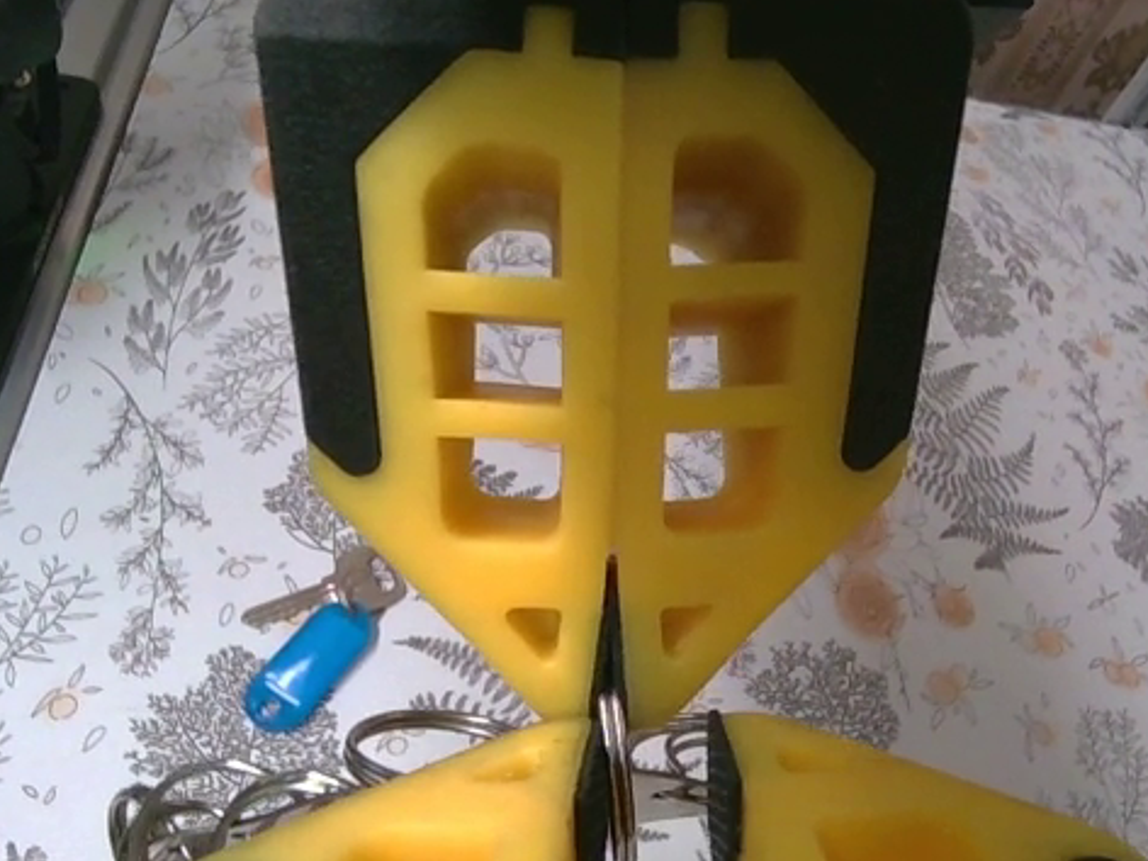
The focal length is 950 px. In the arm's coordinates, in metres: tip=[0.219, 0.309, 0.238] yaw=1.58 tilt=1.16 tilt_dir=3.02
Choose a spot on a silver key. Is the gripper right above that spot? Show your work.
Silver key: at (366, 582)
Where the gripper would land: (658, 760)
Offset right in the image ≈ -0.038 m
Offset up in the image ≈ 0.133 m
Image right, in the arm's axes = (cos(yaw), sin(yaw)) = (cos(1.58), sin(1.58)) = (-0.009, 1.000)
Image up, in the arm's axes = (-sin(yaw), cos(yaw)) = (-1.000, -0.009)
Move = offset right · image right + offset up · image up = -0.038 · (-0.009, 1.000) + 0.133 · (-1.000, -0.009) = (-0.133, -0.039) m
New position = tip + move = (0.219, 0.309) + (-0.133, -0.039) = (0.086, 0.270) m
Length of the move = √((-0.133)² + (-0.039)²) = 0.139 m
Lined up (within 0.02 m)? 0.139 ≥ 0.02, so no
